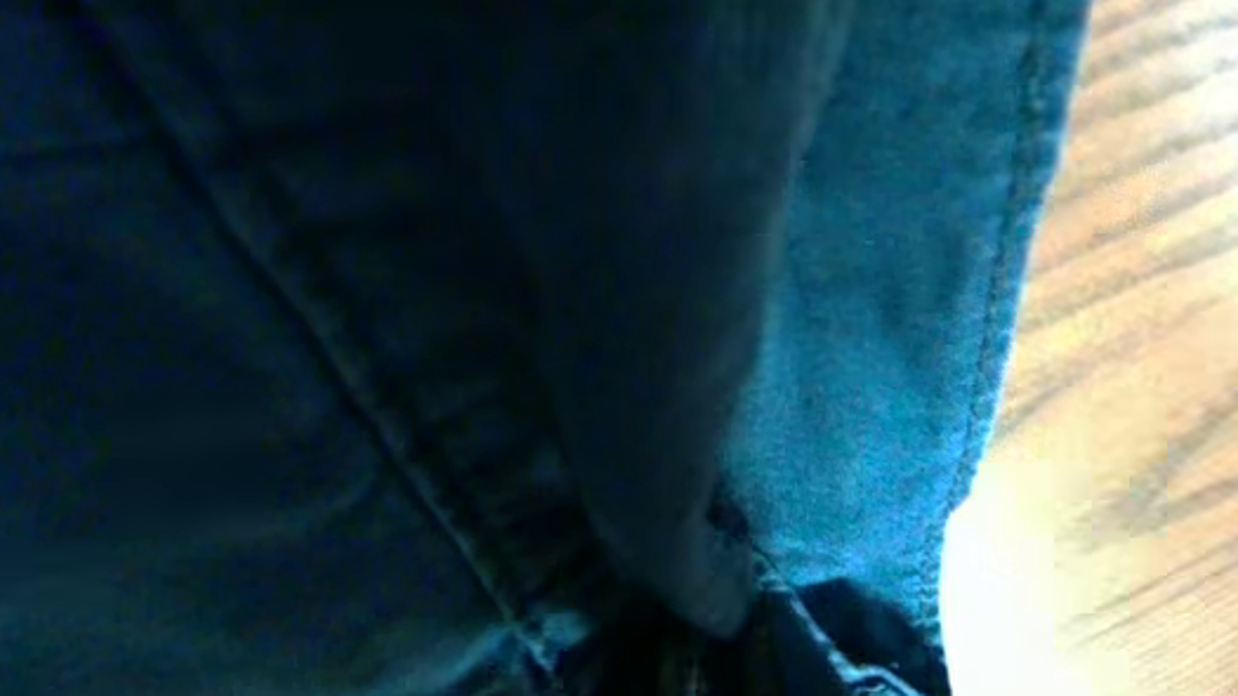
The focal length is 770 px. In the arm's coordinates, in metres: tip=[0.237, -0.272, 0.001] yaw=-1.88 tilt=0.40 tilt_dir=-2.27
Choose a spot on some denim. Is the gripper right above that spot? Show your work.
Denim: pixel (666, 359)
Where the gripper would land: (712, 631)
Offset right in the picture ≈ -0.002 m
Offset up in the picture ≈ 0.036 m
Picture right, in the arm's axes = (cos(yaw), sin(yaw)) = (cos(-1.88), sin(-1.88)) = (-0.304, -0.953)
Picture up, in the arm's axes = (-sin(yaw), cos(yaw)) = (0.953, -0.304)
Move = offset right * picture right + offset up * picture up = -0.002 * (-0.304, -0.953) + 0.036 * (0.953, -0.304) = (0.035, -0.009) m
Goal = tip + move = (0.237, -0.272) + (0.035, -0.009) = (0.272, -0.281) m
Distance to move = sqrt(0.035^2 + (-0.009)^2) = 0.036 m
Lined up (within 0.02 m)? 0.036 >= 0.02, so no
